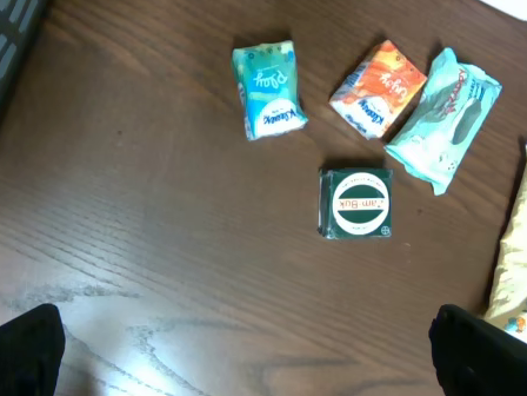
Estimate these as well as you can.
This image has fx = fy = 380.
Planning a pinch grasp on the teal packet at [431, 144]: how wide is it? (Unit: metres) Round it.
Somewhere near 0.06 metres.
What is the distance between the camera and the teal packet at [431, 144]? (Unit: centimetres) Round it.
I'd say 34 centimetres.
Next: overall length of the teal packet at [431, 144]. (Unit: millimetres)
It measures roughly 111 millimetres.
